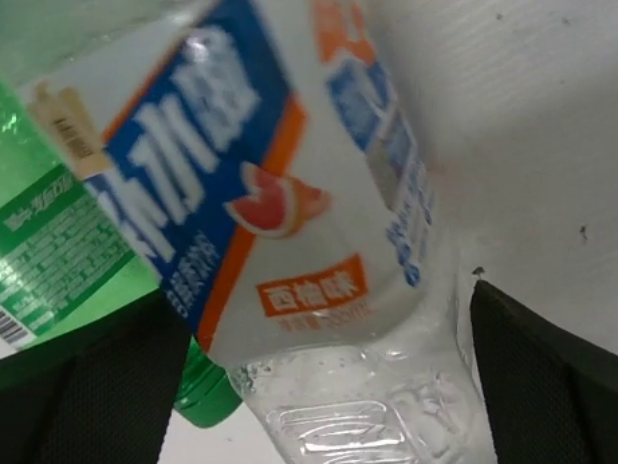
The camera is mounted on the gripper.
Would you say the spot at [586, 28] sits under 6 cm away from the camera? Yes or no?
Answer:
No.
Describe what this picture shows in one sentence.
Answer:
A close-up shows a clear bottle with a blue, white and orange label between two dark gripper fingers, with a green bottle lying beside it on a pale, speckled surface.
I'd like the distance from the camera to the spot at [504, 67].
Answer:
12.9 cm.
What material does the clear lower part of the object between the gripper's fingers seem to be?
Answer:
It seems to be made of transparent plastic.
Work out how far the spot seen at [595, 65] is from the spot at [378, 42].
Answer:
5.4 cm.
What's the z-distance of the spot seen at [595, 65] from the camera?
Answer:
12.3 cm.
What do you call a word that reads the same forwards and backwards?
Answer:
A palindrome
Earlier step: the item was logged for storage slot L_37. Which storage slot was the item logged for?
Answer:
Slot L_37
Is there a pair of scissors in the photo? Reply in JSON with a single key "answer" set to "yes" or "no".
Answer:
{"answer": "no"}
